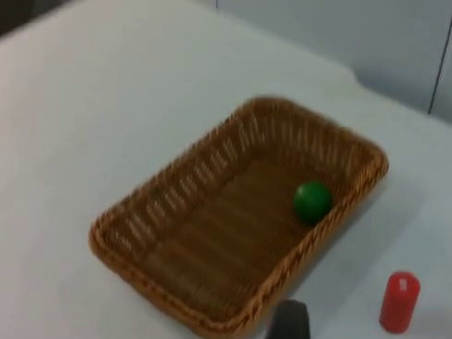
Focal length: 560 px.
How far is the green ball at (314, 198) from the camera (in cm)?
60.2
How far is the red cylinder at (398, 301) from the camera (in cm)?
50.4
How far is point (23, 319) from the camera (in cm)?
56.5
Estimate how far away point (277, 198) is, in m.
0.66
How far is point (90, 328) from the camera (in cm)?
55.7
